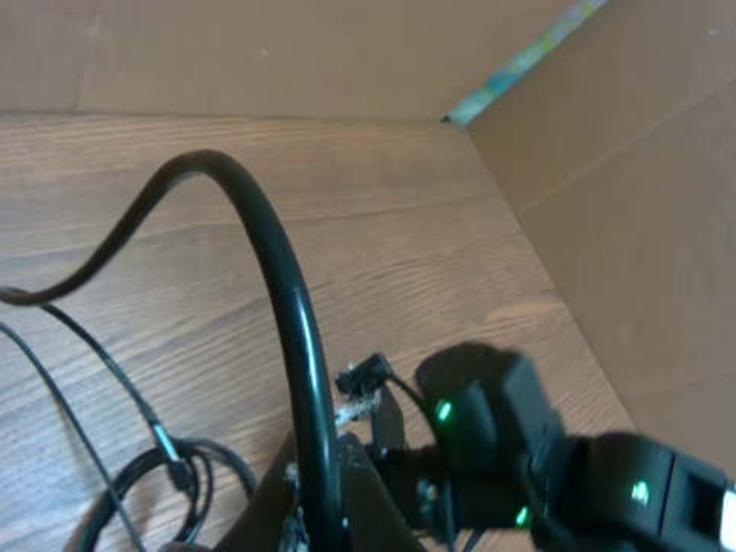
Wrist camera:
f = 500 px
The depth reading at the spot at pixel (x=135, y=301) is forty-seven centimetres.
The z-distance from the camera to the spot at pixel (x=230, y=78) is fifty-nine centimetres.
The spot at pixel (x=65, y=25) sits forty-two centimetres from the camera.
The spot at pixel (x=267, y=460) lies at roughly forty-eight centimetres from the camera.
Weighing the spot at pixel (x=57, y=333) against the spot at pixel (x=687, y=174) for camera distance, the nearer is the spot at pixel (x=57, y=333).
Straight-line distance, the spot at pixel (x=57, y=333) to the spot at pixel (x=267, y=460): twenty-three centimetres.
